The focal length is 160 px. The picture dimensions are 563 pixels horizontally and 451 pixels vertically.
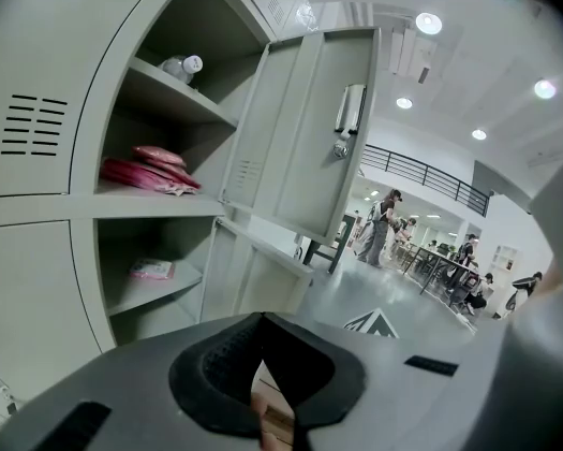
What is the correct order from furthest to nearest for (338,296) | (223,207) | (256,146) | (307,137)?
(338,296), (223,207), (256,146), (307,137)

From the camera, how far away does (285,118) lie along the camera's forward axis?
26.7 cm

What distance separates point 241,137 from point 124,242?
54.1cm

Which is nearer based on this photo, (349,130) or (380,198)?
(349,130)

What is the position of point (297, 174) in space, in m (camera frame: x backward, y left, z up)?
(-0.265, -0.028, 0.085)

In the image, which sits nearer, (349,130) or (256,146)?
(349,130)

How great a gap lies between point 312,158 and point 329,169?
34 millimetres

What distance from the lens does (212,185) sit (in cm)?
40.3

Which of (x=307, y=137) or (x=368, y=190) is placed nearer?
(x=307, y=137)

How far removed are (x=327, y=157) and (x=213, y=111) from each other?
26.4 cm

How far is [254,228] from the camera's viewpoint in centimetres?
42.6

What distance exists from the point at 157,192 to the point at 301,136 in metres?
0.276

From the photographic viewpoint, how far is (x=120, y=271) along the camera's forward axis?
29.2 centimetres

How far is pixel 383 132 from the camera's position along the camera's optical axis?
5.137 m

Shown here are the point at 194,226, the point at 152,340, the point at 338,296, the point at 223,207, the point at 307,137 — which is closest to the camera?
the point at 152,340

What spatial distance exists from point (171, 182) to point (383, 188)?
687.7cm

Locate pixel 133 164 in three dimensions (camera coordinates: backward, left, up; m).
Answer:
(-0.234, 0.290, 0.126)

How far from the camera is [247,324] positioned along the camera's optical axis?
83 millimetres

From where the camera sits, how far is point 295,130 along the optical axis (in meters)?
0.260

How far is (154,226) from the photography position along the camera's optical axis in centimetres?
54.7

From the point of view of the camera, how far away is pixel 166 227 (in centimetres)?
51.1

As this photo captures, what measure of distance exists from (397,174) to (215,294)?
7.172 m

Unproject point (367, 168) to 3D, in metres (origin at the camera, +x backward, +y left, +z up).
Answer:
(-5.944, -3.401, 2.255)
